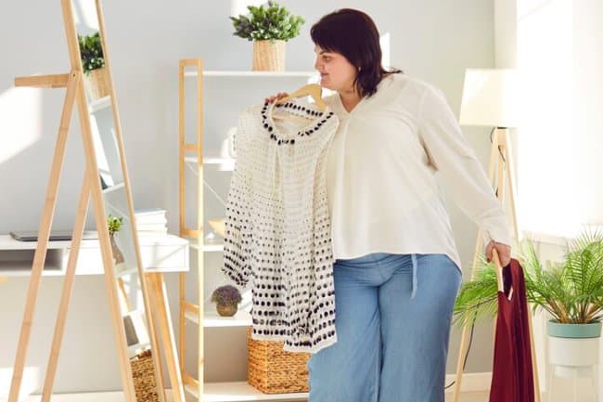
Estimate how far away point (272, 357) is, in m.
4.770
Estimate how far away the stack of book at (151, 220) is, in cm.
464.8
